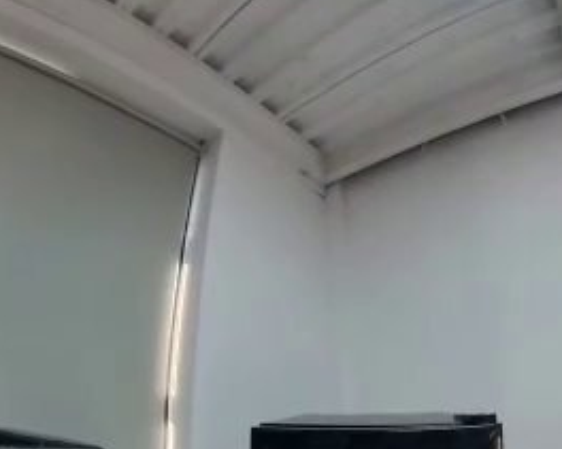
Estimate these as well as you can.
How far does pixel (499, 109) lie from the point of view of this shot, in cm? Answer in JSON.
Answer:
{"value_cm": 176.0}
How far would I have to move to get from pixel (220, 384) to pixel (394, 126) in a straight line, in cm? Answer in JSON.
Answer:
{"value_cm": 200.1}
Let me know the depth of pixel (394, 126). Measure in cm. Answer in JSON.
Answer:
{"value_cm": 223.9}
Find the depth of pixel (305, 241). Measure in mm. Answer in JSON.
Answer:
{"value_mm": 2227}
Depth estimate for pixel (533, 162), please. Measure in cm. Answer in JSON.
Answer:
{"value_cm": 159.4}
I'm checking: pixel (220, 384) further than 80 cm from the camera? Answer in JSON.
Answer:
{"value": true}
